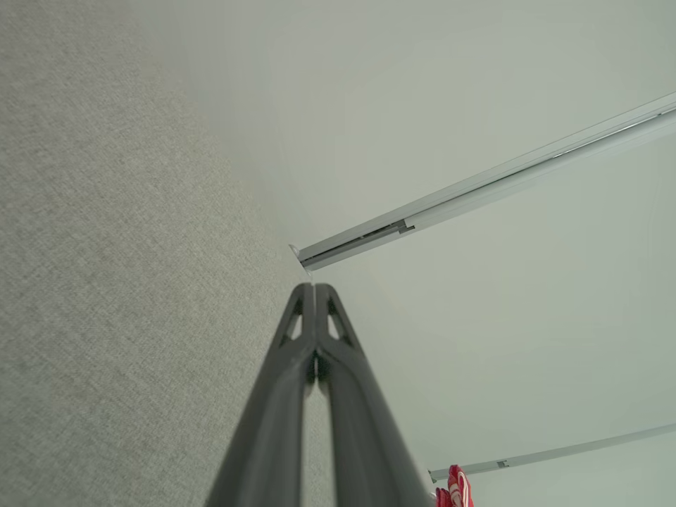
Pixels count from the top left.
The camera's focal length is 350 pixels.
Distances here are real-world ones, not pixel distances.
Euclidean the point at (545,262)–the point at (49,377): 90 centimetres
the point at (242,232) distance to camera: 31 centimetres
camera distance difference the point at (512,320) vs the point at (291,87): 24 centimetres
depth at the point at (94,135): 20 centimetres
camera range to the point at (49,377): 12 centimetres
